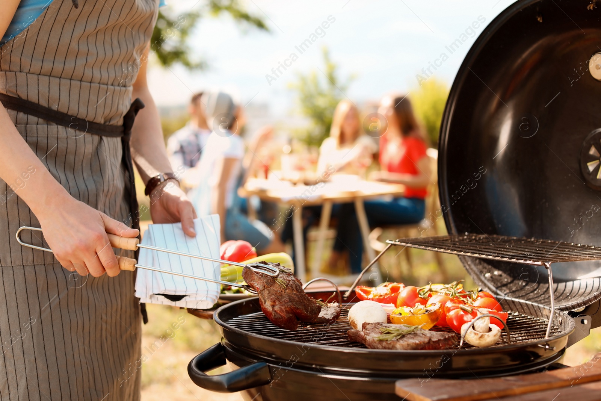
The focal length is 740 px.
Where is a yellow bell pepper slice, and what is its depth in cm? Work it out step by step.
Location: (417, 315)
Endpoints: (390, 317), (441, 313)
Size in pixels = sqrt((441 - 390)^2 + (317 - 313)^2) = 51 px
True size: about 7.8 cm
Depth = focal length * true size / size in pixels = 740 * 7.8 / 51 = 113.2 cm
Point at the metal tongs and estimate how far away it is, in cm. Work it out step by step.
Location: (133, 262)
Endpoints: (15, 235), (277, 274)
Size in pixels = sqrt((277 - 15)^2 + (274 - 235)^2) = 265 px
True size: about 36.4 cm
Depth = focal length * true size / size in pixels = 740 * 36.4 / 265 = 101.6 cm
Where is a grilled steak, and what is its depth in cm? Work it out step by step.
Location: (402, 341)
Endpoints: (347, 332), (456, 341)
Size in pixels = sqrt((456 - 347)^2 + (341 - 332)^2) = 109 px
True size: about 14.7 cm
Depth = focal length * true size / size in pixels = 740 * 14.7 / 109 = 99.8 cm
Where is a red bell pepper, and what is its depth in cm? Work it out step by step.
Location: (380, 292)
Endpoints: (356, 293), (404, 286)
Size in pixels = sqrt((404 - 356)^2 + (293 - 286)^2) = 49 px
True size: about 8.5 cm
Depth = focal length * true size / size in pixels = 740 * 8.5 / 49 = 128.4 cm
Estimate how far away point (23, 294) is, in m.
1.04
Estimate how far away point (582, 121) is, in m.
1.18
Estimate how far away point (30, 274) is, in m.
1.05
